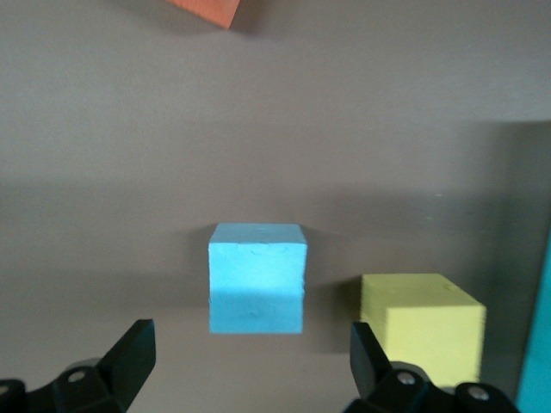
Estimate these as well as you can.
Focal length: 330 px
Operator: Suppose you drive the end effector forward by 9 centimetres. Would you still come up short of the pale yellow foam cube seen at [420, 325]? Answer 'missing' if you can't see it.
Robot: no
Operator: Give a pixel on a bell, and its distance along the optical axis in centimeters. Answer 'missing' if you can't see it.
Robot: missing
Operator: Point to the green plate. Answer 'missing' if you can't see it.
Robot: missing
